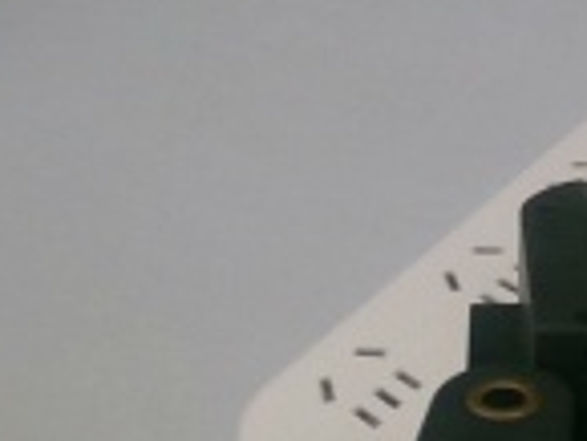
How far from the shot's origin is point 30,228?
0.364 m

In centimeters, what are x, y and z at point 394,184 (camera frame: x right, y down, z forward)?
(3.7, -1.3, 31.6)

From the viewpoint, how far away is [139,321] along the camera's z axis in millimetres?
301

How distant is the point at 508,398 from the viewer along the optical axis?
0.072 m

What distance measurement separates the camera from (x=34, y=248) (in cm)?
35.4

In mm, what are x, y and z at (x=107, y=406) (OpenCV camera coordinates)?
(-52, 54, 275)

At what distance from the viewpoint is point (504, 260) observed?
0.733 feet

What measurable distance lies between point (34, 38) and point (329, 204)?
0.872 ft

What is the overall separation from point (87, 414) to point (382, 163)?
130mm

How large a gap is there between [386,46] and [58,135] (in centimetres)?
15.0

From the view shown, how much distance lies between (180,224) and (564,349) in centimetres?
27.1

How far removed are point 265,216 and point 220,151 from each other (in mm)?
54

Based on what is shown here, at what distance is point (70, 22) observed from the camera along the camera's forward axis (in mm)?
525

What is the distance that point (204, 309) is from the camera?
0.970 ft

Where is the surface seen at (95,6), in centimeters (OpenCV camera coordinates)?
(-10.8, -12.2, 53.4)

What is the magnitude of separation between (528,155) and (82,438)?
16.8 centimetres

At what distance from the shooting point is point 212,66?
1.415ft

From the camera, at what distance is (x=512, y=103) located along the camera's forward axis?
0.333m
